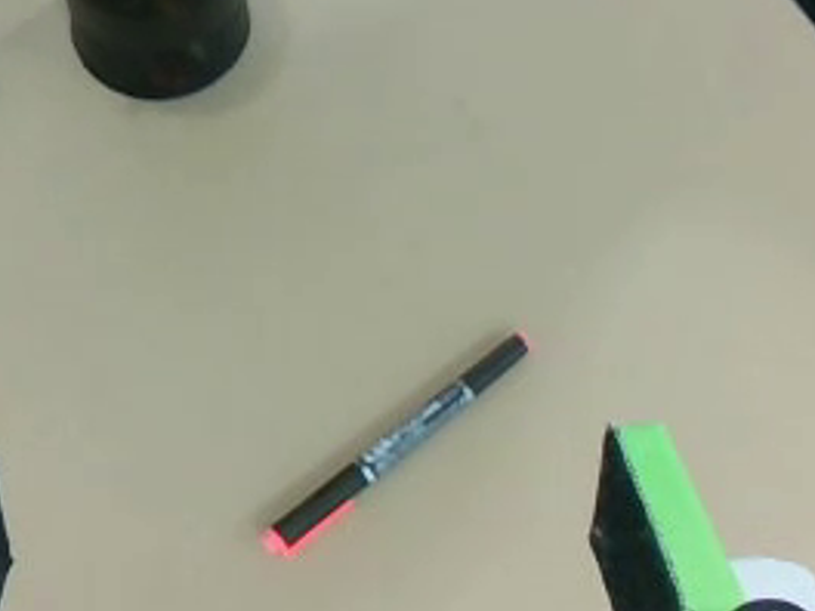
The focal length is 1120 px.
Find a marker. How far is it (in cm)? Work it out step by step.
Position in the image: (331, 501)
Opposite edges: (270, 551), (526, 342)
Span in the image = sqrt((526 - 270)**2 + (551 - 342)**2) = 330 px
True span ~ 13.3 cm
Depth = focal length * true span / span in the image = 1120 * 13.3 / 330 = 45.1 cm
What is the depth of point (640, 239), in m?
0.474
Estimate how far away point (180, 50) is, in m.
0.460
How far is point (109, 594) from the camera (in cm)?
41.1
